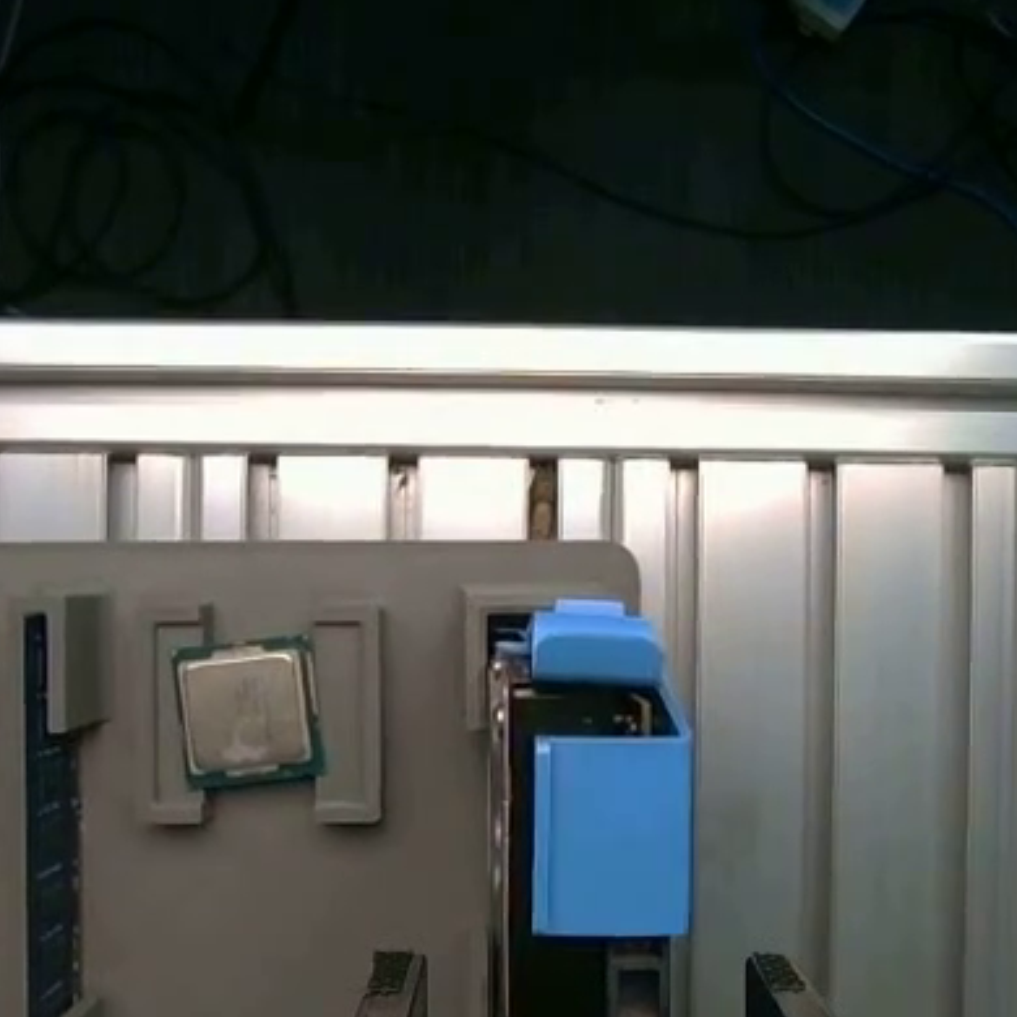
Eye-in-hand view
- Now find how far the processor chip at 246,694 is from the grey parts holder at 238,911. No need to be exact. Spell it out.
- Six centimetres
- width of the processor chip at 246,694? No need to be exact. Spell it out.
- Four centimetres
